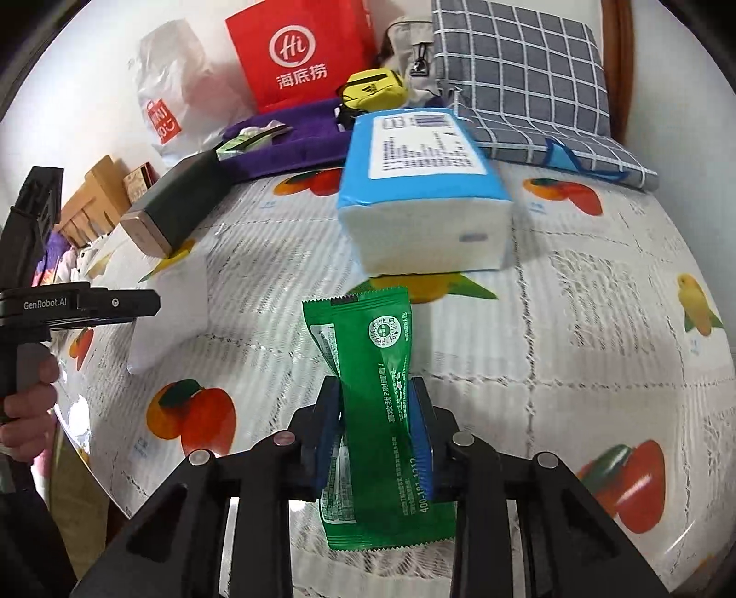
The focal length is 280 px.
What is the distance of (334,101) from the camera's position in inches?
14.61

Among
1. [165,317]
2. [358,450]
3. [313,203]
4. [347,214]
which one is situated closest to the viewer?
[358,450]

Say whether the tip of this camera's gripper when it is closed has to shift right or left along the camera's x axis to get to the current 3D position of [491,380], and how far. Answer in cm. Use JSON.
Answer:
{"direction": "right", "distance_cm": 5.5}

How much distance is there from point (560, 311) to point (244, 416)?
0.19m

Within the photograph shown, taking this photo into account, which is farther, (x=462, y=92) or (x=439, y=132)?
(x=462, y=92)

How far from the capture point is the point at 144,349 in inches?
6.86

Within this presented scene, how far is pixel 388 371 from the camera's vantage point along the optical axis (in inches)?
4.91

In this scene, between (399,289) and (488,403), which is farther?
(399,289)

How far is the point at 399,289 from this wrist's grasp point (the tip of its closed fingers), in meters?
0.05

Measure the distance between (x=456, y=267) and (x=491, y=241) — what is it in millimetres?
27

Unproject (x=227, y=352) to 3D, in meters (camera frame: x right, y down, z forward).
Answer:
(-0.092, 0.025, 0.160)

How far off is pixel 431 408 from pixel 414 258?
0.09 meters

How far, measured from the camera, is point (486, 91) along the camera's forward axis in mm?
271

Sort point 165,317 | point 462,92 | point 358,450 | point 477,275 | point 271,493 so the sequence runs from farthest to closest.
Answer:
point 462,92
point 165,317
point 477,275
point 358,450
point 271,493

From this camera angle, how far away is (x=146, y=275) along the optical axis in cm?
23.4

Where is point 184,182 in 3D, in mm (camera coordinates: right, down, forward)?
(-203, -139, 229)

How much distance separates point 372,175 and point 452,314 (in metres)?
0.09

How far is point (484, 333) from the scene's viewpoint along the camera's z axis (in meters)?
0.14

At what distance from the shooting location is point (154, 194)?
21.1 cm

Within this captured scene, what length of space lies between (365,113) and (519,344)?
270 mm

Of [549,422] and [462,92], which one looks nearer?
[549,422]

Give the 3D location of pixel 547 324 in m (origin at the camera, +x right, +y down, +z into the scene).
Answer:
(0.096, 0.006, 0.137)

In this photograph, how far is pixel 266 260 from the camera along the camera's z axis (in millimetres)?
203

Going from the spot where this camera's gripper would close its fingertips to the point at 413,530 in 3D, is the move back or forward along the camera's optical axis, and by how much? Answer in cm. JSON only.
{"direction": "back", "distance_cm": 4.0}

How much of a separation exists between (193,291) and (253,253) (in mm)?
61

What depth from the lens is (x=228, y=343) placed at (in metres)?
0.16

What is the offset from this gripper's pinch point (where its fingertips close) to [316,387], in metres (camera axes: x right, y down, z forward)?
(-0.031, 0.001, 0.010)
